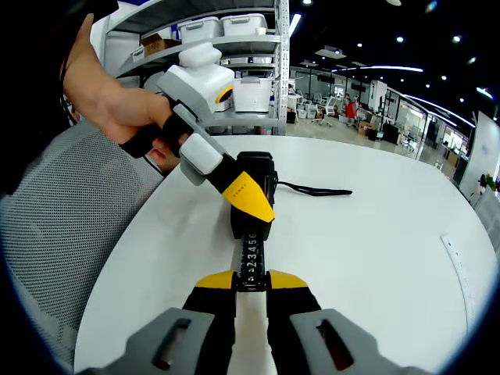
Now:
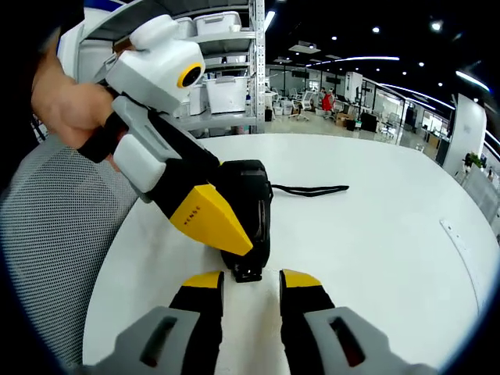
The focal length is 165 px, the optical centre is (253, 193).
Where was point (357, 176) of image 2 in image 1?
[366, 184]
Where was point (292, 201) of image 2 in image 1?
[297, 198]
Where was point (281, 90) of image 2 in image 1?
[306, 93]
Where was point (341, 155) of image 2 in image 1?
[354, 162]
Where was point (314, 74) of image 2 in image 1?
[339, 80]
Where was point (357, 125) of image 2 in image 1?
[379, 135]
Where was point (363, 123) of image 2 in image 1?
[385, 134]
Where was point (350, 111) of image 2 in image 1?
[373, 120]
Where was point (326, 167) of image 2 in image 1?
[337, 173]
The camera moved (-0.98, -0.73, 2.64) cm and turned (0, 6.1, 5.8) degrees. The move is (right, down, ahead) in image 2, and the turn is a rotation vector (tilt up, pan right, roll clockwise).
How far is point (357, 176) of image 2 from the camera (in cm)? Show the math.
Same point in image 1: (366, 184)
Lens distortion: too large to triangulate
Depth: about 29.0 cm
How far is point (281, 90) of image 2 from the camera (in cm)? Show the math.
Same point in image 1: (306, 93)
Lens distortion: too large to triangulate
Depth: about 493.9 cm
